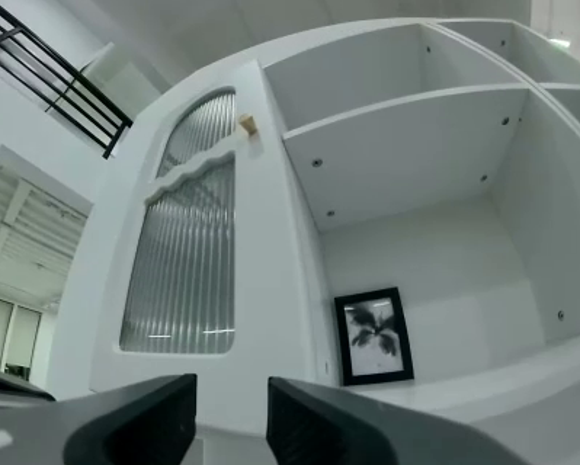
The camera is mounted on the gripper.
Tell me the distance between the camera and the surface at column 268, row 372. I need it in metres. Number only.
Answer:
0.131
How much deeper does the surface at column 313, row 173 sit in the image than the surface at column 208, row 404, in metres? Number only.
Answer:
0.215
Please report the distance between the lens and the surface at column 256, row 446. I need it in metres. Number only.
Answer:
0.267
Distance, the surface at column 285, row 160 to the surface at column 377, row 275, in metres? Number only.
Answer:
0.263
0.12 metres: is the surface at column 285, row 160 farther than that from the camera?
Answer:
Yep.
distance from camera to the surface at column 377, row 275, in metres? Number only.
Answer:
0.394
Give me the range from the camera to the surface at column 156, row 143. I need it in metres. Number only.
Answer:
0.428
